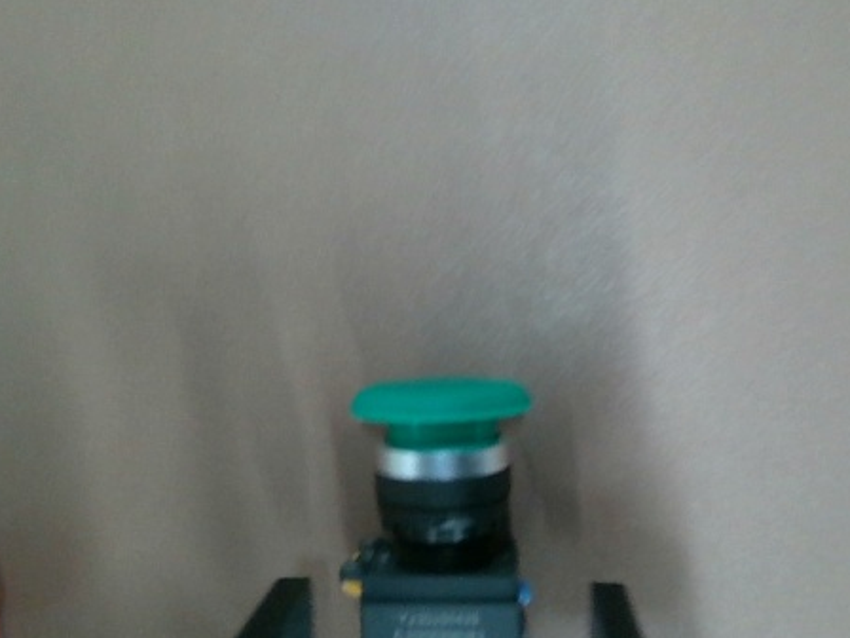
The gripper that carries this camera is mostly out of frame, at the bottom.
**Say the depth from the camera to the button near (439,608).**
Approximately 15.0 cm.

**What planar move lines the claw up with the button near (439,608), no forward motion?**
0.2 cm left and 0.9 cm up.

